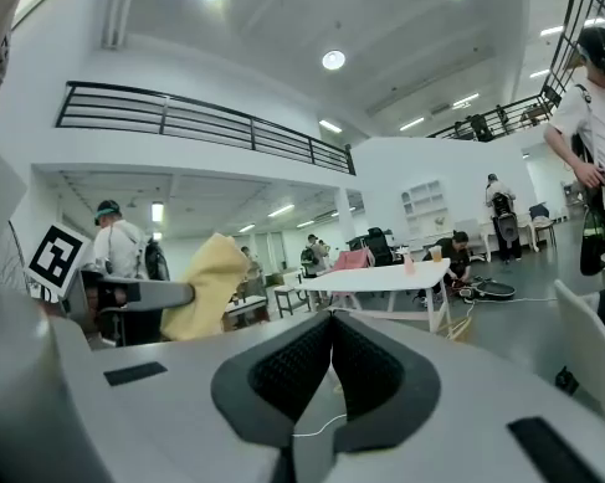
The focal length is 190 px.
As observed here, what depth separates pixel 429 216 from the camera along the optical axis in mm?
3435

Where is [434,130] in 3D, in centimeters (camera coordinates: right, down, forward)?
(597.1, -502.6, 627.4)

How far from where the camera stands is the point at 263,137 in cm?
319.4

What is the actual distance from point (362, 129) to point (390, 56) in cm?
266.4

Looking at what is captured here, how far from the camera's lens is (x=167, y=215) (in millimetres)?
4269

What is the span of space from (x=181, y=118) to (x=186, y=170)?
37.29 inches

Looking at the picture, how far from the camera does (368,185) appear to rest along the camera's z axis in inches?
174.90

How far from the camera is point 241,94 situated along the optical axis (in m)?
3.142

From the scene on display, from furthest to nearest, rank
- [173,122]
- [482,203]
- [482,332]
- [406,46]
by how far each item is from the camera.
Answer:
1. [406,46]
2. [482,203]
3. [173,122]
4. [482,332]

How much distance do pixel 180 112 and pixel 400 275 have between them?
146.16 inches

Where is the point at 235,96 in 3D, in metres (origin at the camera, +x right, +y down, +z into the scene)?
(-1.475, -2.851, 3.062)

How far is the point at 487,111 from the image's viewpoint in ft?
14.529

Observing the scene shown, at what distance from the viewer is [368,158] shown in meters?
4.340

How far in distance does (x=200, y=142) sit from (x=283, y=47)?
144.60 inches

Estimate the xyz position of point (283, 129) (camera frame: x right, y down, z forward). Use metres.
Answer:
(-0.451, -2.288, 3.459)

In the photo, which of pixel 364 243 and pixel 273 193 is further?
pixel 273 193

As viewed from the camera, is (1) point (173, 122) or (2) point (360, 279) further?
(1) point (173, 122)

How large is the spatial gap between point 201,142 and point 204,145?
6.5 cm

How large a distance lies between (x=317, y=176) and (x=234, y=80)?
9.183 feet

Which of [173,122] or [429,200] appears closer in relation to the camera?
[173,122]

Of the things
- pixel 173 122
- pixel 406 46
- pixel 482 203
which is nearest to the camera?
pixel 173 122

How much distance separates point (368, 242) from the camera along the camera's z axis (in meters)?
3.188

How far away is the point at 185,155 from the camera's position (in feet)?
7.215
